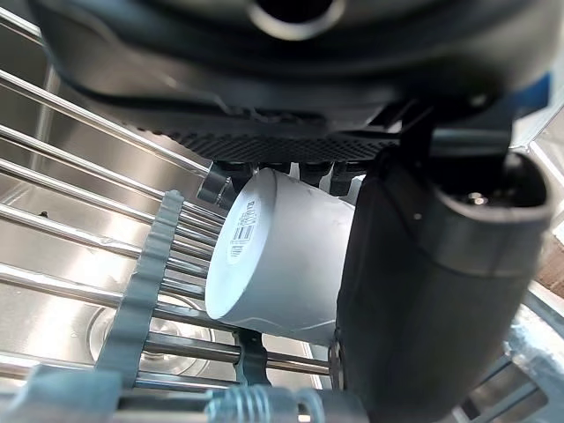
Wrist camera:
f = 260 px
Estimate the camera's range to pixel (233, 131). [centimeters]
6.1
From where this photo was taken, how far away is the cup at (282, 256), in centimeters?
8.5
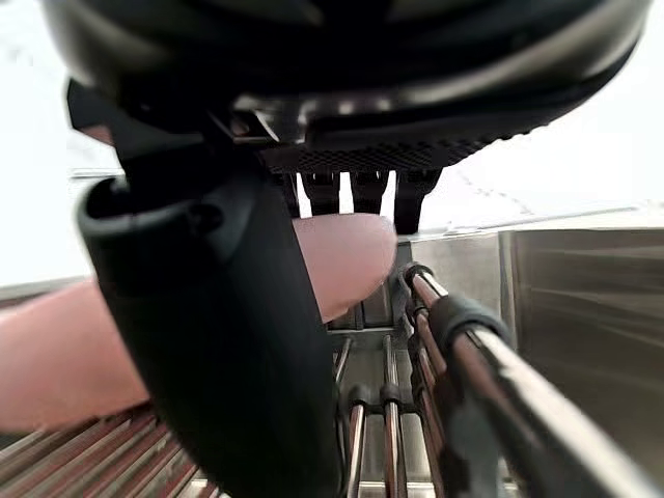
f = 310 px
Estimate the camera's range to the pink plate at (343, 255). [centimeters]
10.8
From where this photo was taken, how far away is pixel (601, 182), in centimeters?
34.9
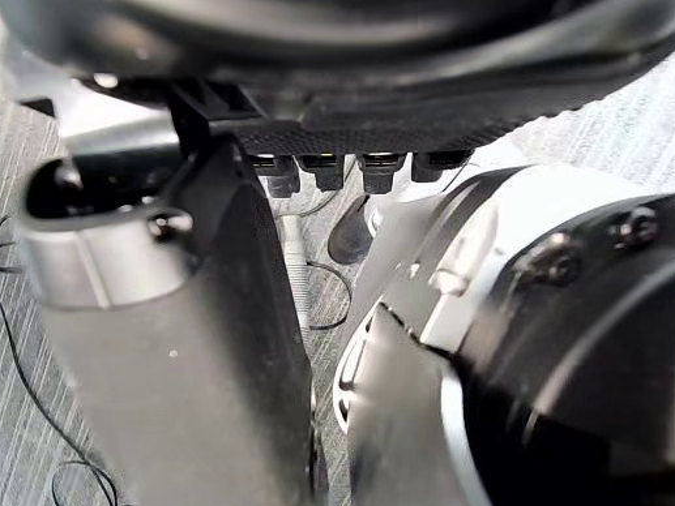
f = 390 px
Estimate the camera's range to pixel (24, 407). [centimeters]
79.0
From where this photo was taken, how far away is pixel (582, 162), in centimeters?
56.7
